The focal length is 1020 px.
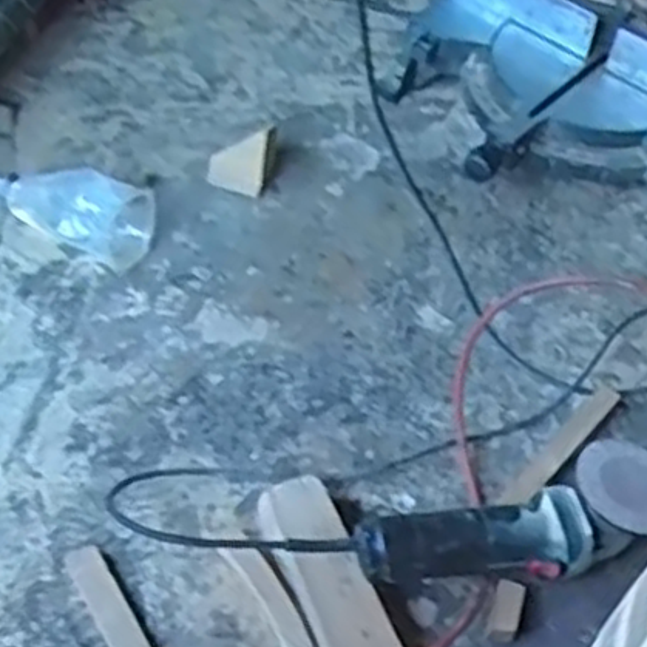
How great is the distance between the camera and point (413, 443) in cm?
99.5

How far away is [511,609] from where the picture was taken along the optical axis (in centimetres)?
87.8

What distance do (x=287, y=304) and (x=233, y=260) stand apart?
83mm

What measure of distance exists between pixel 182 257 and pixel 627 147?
526 millimetres

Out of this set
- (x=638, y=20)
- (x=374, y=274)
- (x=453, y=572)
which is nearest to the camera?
(x=453, y=572)

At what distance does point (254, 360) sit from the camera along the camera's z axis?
41.22 inches

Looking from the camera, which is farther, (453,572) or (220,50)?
(220,50)

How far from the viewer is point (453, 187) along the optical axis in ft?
4.029

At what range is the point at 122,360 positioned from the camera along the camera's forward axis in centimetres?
103.0

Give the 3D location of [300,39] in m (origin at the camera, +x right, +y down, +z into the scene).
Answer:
(-0.030, -0.372, 1.374)

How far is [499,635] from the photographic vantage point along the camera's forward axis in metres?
0.866

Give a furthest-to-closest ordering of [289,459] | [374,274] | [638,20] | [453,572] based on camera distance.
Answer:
[638,20], [374,274], [289,459], [453,572]

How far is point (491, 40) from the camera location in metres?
1.270

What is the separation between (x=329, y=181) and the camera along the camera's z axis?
122.6 centimetres

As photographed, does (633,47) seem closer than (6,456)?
No

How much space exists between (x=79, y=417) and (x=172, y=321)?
0.485 ft

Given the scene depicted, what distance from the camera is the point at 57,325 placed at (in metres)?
1.057

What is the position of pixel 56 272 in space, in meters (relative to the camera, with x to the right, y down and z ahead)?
(-0.283, -0.053, 1.100)

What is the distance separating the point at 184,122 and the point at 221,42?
6.28 inches

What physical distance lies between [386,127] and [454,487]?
52.6cm

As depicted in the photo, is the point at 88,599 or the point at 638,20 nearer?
the point at 88,599

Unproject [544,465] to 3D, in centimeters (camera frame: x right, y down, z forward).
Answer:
(21.4, 13.8, 97.9)

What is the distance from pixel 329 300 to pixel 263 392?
0.146 meters
